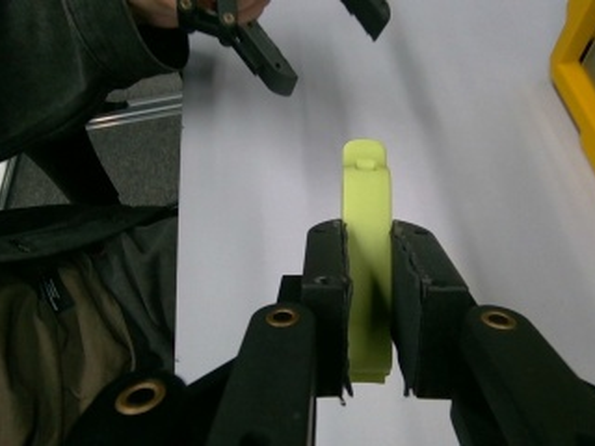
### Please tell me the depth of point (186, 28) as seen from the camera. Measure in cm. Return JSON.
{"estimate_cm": 23.3}

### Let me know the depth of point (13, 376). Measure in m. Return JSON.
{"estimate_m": 0.320}

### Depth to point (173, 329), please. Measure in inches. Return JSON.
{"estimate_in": 15.5}

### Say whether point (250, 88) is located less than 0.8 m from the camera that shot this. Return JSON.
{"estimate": true}

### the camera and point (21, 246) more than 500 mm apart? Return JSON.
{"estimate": false}

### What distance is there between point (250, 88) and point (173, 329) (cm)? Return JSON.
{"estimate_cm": 24.1}

